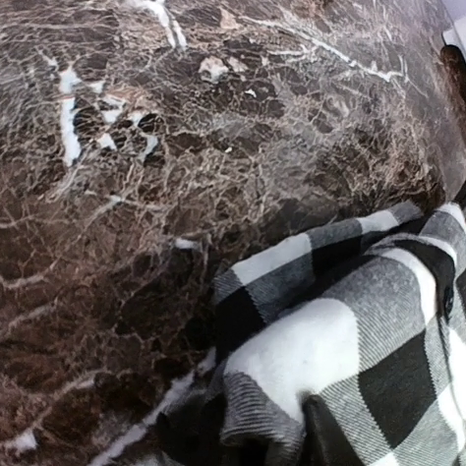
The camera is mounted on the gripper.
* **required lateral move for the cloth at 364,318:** right
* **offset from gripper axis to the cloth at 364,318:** 3 cm to the right, 2 cm up
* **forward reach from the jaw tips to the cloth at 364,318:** 2 cm
